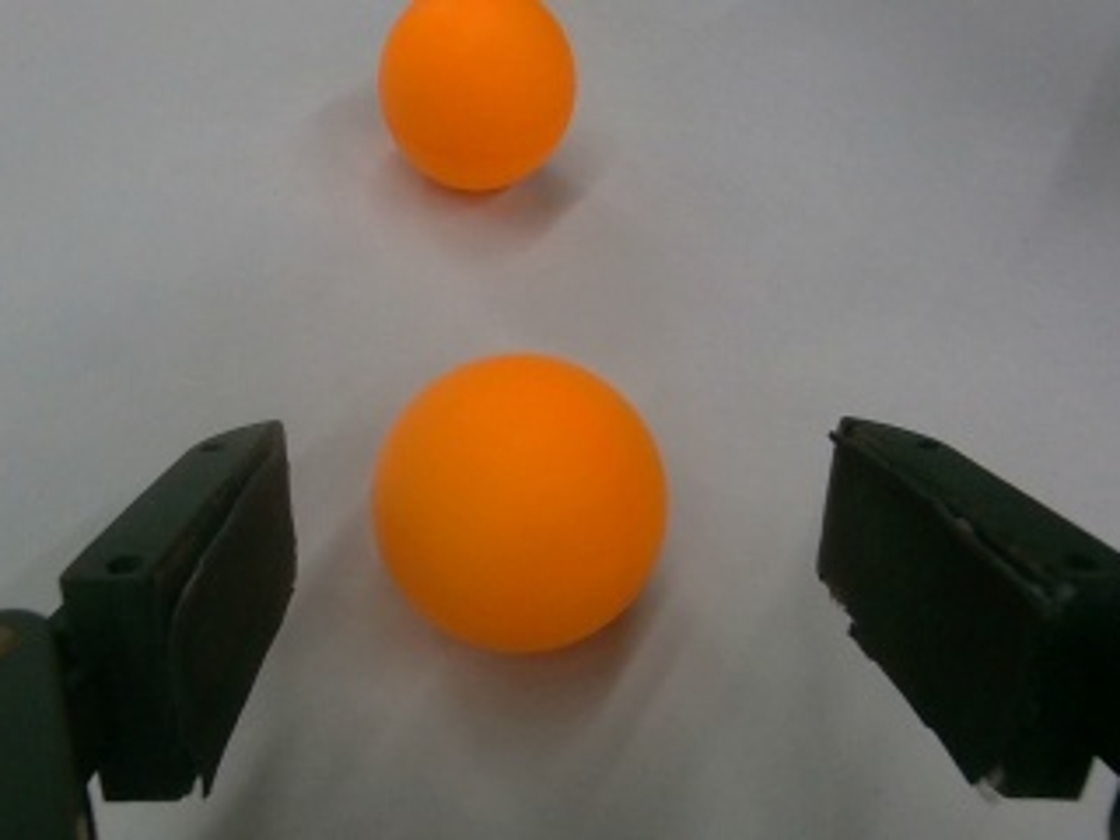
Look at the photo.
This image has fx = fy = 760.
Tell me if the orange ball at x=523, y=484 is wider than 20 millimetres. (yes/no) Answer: Yes
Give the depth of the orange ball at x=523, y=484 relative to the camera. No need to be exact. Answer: Approximately 9 centimetres.
